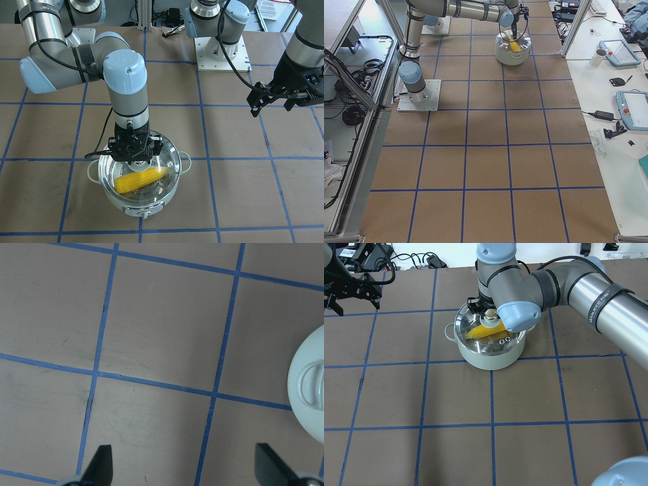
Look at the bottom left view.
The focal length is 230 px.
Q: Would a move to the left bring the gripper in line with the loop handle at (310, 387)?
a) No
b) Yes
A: a
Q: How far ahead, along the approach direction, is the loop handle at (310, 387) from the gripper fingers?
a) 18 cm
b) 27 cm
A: a
